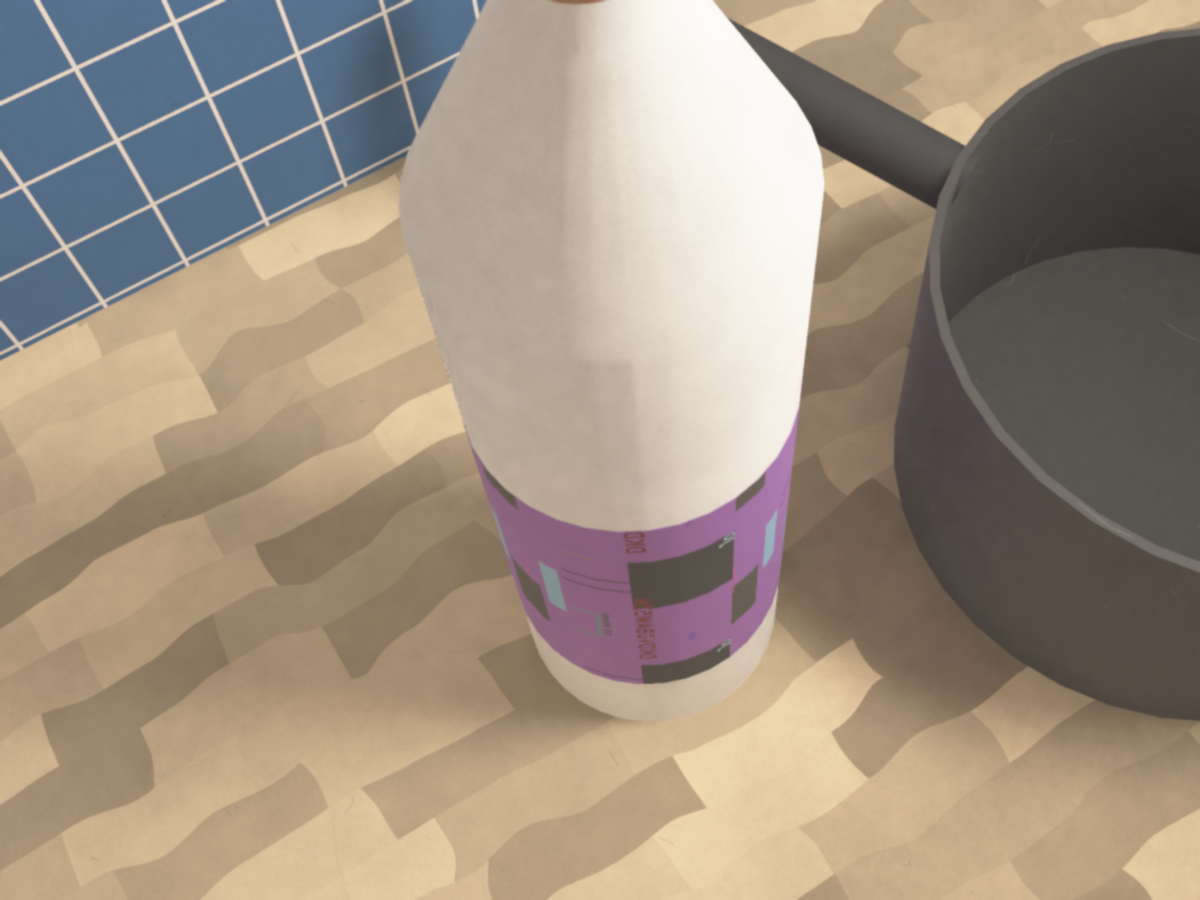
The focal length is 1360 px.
Query: Between the surface at (642, 568) and the surface at (763, 615), which is at greater depth?
Options: the surface at (763, 615) | the surface at (642, 568)
Result: the surface at (763, 615)
Query: checking depth order, the surface at (1177, 91) or the surface at (881, 310) nearer the camera?
Options: the surface at (881, 310) | the surface at (1177, 91)
Result: the surface at (1177, 91)
Query: Report the depth value at the surface at (1087, 189).
Options: 50.4 cm | 93.6 cm | 27.2 cm
Result: 50.4 cm
Query: Estimate the camera's range to the surface at (509, 410).
Options: 8.5 cm | 29.1 cm | 15.7 cm
Result: 29.1 cm
Query: From where this photo was taken, how far away is the surface at (952, 206)?
Options: 43.4 cm | 26.4 cm
Result: 43.4 cm
Query: Any idea how far the surface at (952, 206) is from the surface at (881, 310)?
Options: 6.8 cm | 10.6 cm | 16.5 cm | 4.3 cm
Result: 10.6 cm
